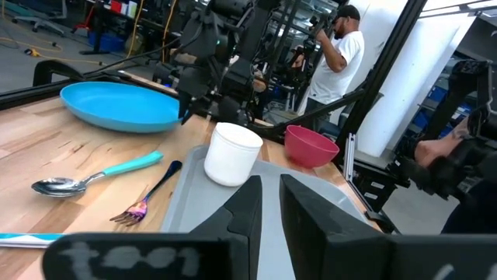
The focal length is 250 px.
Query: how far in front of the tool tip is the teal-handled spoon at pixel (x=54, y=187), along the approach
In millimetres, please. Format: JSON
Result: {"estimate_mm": 153}
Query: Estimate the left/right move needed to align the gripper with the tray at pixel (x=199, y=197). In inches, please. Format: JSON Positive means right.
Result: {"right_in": -3.6}
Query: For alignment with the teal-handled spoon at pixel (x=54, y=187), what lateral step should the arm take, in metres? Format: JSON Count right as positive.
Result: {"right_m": -0.235}
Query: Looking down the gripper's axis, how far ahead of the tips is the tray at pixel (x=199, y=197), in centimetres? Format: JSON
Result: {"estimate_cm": 24.4}
